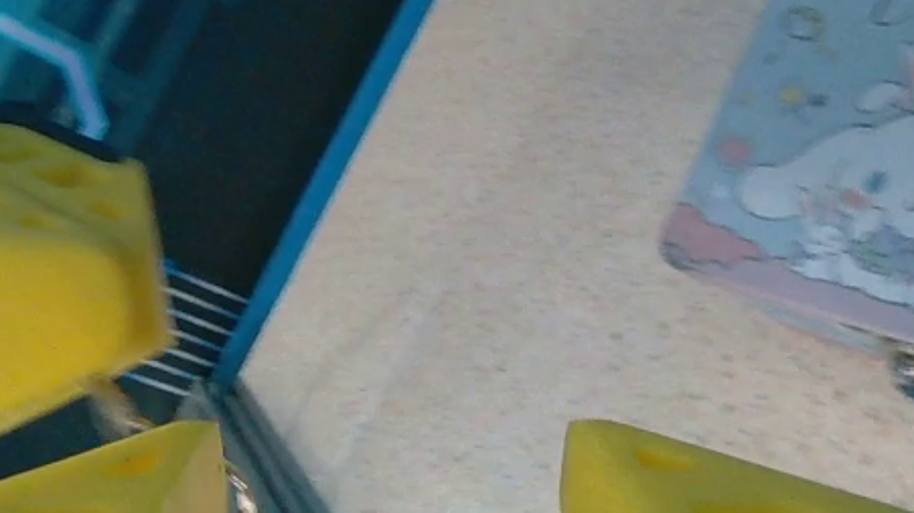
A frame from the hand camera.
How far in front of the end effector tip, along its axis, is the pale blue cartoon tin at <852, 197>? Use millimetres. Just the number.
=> 156
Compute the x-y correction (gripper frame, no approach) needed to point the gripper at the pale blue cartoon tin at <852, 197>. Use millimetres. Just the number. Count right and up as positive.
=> (151, -50)
